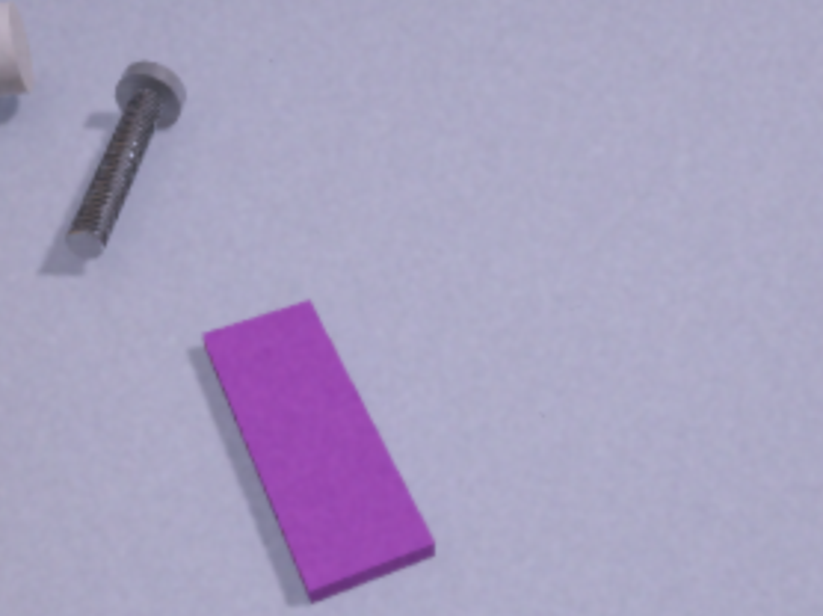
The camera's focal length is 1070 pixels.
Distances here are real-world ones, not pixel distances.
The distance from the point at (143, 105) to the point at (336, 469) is 15.4 centimetres.
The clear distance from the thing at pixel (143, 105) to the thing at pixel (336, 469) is 4.5 centimetres.
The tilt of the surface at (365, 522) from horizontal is 0 deg.
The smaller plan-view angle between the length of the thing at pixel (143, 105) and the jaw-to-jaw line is 80 deg.
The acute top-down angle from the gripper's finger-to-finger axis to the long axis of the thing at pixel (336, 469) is 69 deg.
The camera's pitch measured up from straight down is 42 deg.
